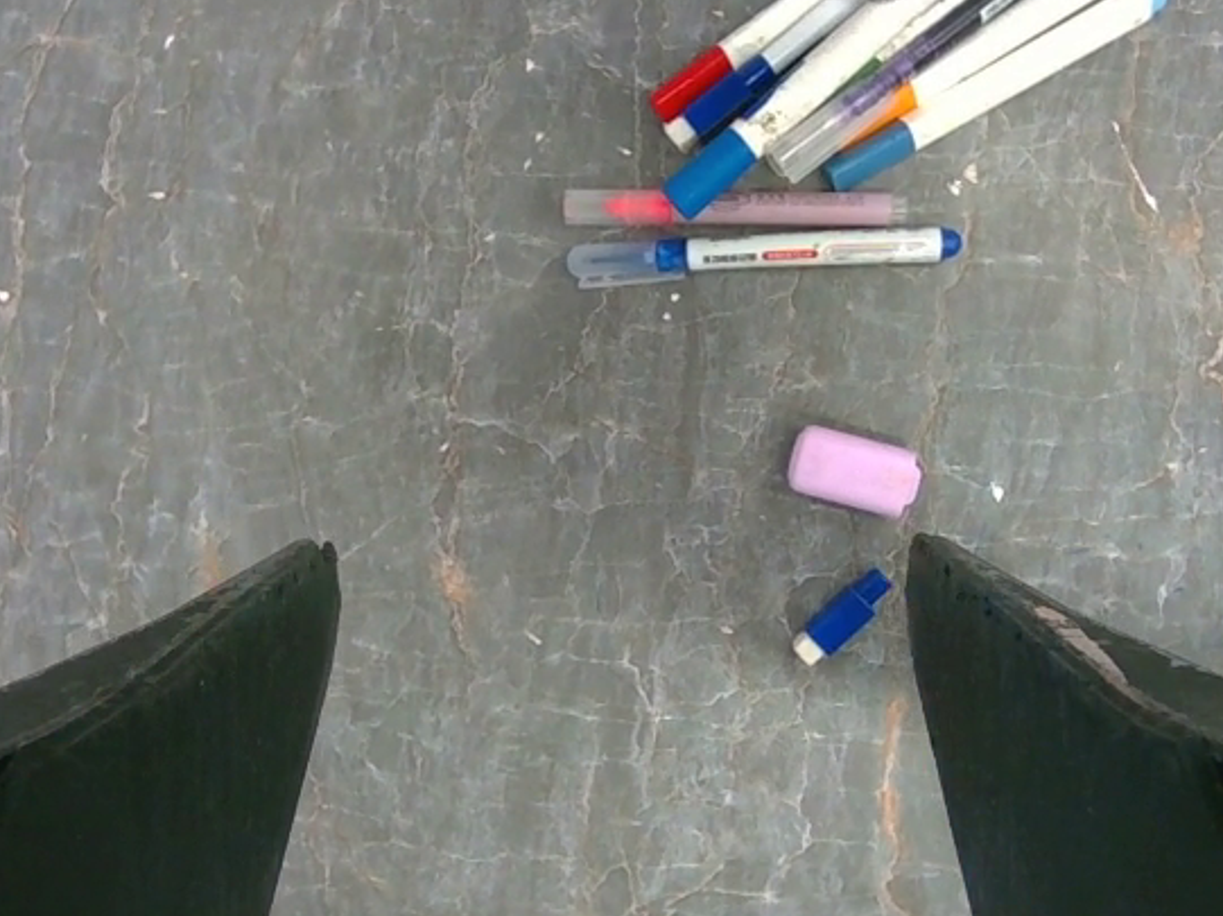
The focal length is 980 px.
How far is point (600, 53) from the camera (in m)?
0.353
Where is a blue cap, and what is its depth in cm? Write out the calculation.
Pixel: (885, 150)
Edges: (828, 180), (912, 134)
Size in the image = √((912 − 828)² + (180 − 134)²) = 96 px
Physical size ≈ 3.1 cm
Distance = focal length × physical size / size in the image = 980 × 3.1 / 96 = 31.6 cm
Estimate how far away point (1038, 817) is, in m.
0.100
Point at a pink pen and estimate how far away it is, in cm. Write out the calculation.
Pixel: (591, 206)
Edges: (563, 207), (905, 210)
Size in the image = √((905 − 563)² + (210 − 207)²) = 342 px
Physical size ≈ 11.9 cm
Distance = focal length × physical size / size in the image = 980 × 11.9 / 342 = 34.1 cm
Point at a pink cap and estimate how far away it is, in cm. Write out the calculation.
Pixel: (857, 473)
Edges: (791, 455), (916, 488)
Size in the image = √((916 − 791)² + (488 − 455)²) = 129 px
Physical size ≈ 4.3 cm
Distance = focal length × physical size / size in the image = 980 × 4.3 / 129 = 32.7 cm
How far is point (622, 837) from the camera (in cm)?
36.5
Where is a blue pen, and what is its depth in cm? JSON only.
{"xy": [744, 84], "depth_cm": 33.5}
